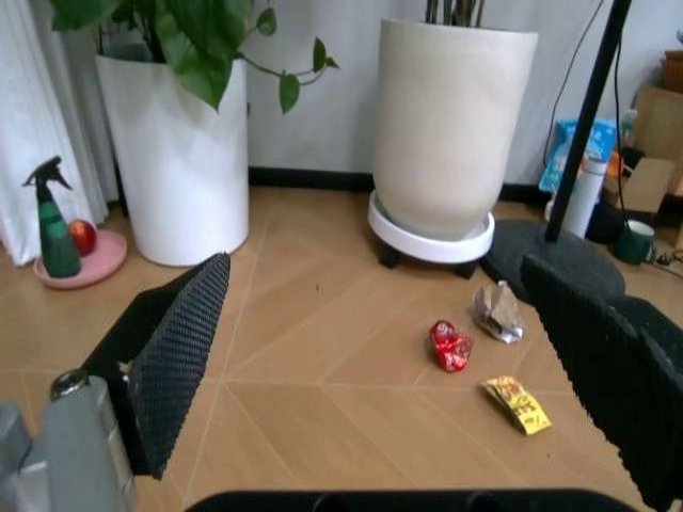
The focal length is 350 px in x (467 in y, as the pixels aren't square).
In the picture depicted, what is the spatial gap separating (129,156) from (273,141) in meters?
0.587

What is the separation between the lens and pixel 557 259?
1.031 meters

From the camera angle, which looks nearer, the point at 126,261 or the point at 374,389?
the point at 374,389

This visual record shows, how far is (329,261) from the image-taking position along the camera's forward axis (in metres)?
1.062

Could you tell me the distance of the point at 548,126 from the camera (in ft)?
4.504

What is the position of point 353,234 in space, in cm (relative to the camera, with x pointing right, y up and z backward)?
(5.5, 6.4, -118.8)

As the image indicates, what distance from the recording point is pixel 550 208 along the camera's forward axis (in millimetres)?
1292

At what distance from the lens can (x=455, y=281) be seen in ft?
3.370

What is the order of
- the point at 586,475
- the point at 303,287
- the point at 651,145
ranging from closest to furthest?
the point at 586,475 < the point at 303,287 < the point at 651,145

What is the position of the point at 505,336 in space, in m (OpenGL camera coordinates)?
(0.412, -0.143, -0.846)

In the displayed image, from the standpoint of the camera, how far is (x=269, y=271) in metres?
1.006

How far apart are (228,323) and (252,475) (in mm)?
324

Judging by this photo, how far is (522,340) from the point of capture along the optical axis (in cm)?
86.1

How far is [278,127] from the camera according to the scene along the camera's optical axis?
1359 mm

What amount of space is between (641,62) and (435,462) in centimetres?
142.4

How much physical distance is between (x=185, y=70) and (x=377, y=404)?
0.660 meters

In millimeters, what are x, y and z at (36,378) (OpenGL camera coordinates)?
(-608, -181, -694)

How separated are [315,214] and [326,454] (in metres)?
0.765

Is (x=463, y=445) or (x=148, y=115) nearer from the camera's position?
(x=463, y=445)

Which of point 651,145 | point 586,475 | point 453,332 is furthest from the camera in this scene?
point 651,145

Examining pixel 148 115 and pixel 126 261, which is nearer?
pixel 148 115

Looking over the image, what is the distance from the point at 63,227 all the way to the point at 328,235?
29.00 inches

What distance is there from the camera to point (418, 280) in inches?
40.23
